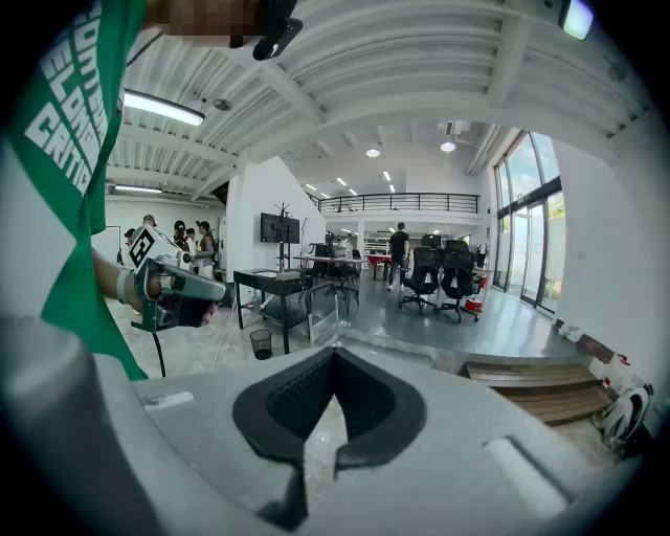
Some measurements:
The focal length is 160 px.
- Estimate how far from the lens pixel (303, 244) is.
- roughly 15.8 feet
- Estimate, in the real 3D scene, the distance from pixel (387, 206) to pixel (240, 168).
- roughly 21.0 feet
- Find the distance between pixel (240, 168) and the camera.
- roughly 7.2 feet
